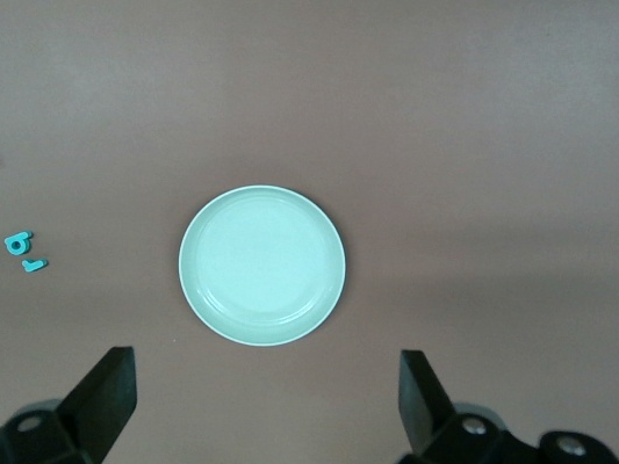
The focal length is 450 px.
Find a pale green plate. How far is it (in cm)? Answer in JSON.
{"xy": [264, 267], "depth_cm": 55.5}
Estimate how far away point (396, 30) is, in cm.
51.9
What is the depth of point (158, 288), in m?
0.567
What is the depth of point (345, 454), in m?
0.592
